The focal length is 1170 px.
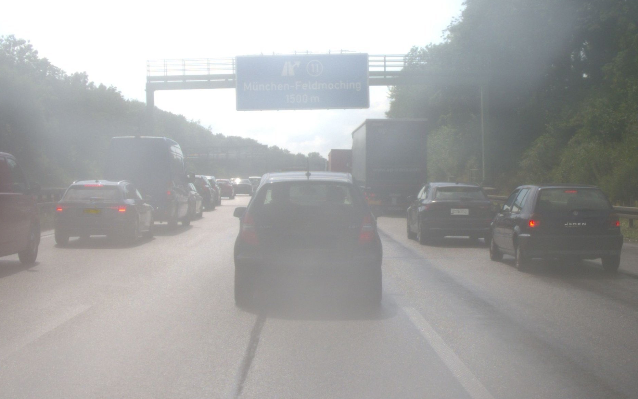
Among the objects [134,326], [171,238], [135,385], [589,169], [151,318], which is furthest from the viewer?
[589,169]

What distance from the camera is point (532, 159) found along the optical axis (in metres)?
71.4

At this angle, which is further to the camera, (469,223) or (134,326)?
(469,223)

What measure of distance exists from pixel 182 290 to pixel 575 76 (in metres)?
57.1

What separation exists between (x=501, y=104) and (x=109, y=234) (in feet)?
189

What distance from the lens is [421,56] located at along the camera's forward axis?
71.1 meters

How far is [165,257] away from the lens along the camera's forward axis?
2236cm

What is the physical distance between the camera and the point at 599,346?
1065cm

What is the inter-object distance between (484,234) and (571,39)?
46708 millimetres

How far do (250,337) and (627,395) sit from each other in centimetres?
404

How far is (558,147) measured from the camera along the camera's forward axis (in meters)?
64.3

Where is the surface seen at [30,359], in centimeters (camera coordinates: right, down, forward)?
(-239, 131, 970)

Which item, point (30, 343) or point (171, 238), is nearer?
point (30, 343)

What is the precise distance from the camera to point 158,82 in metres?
70.7

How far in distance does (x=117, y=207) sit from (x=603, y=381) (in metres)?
17.6

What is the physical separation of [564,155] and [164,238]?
37.2 m

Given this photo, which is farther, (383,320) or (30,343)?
(383,320)

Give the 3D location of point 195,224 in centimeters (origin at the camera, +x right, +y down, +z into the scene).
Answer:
(-344, 70, 3264)

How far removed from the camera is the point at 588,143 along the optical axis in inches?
2317

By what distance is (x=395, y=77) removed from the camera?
70323 millimetres

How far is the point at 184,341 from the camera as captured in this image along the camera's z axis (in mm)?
10599

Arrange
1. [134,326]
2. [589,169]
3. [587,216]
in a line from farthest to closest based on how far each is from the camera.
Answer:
1. [589,169]
2. [587,216]
3. [134,326]

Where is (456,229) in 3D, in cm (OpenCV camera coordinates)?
(302, 66, 2580)
